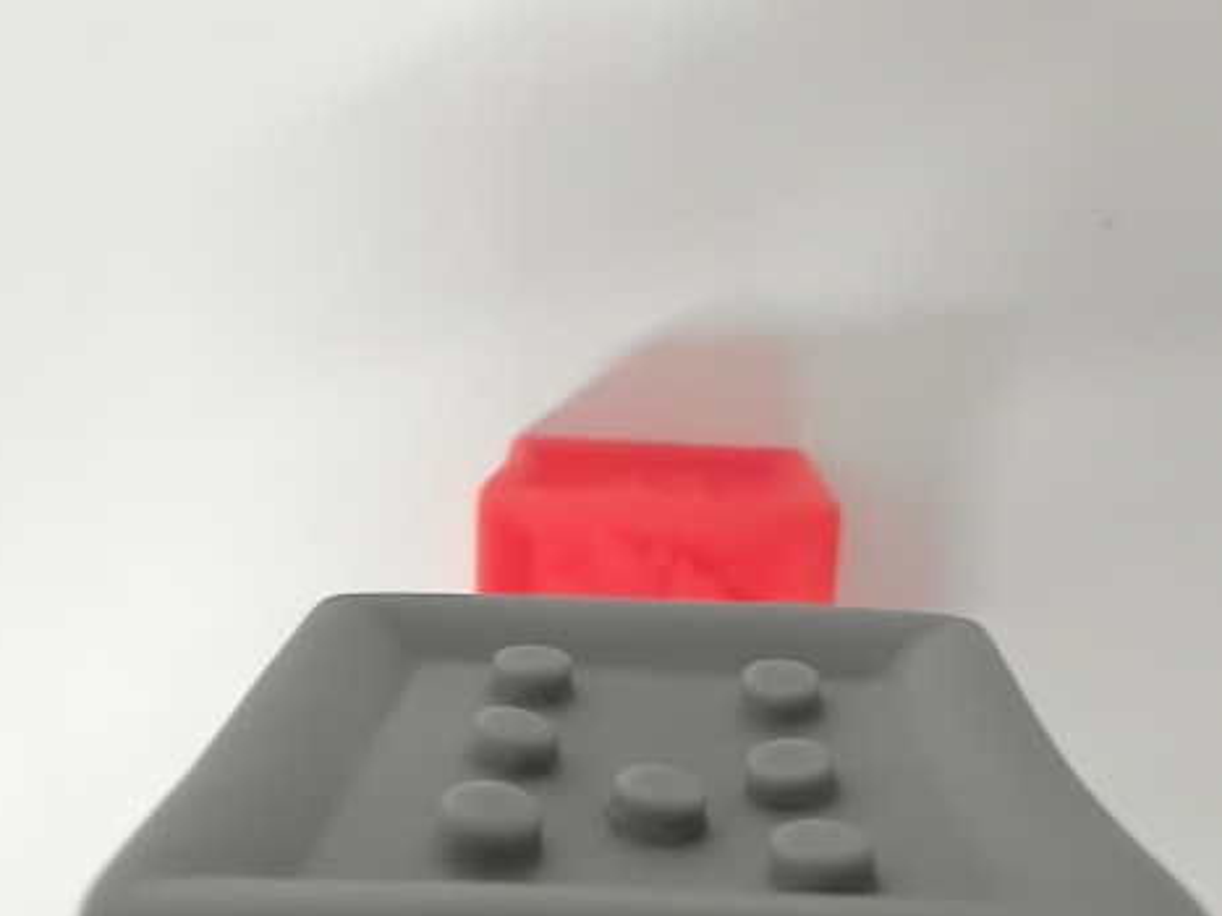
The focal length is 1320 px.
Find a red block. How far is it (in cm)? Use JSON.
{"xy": [582, 516], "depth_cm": 19.4}
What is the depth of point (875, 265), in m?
0.231
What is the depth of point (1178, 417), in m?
0.238
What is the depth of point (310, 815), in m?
0.078
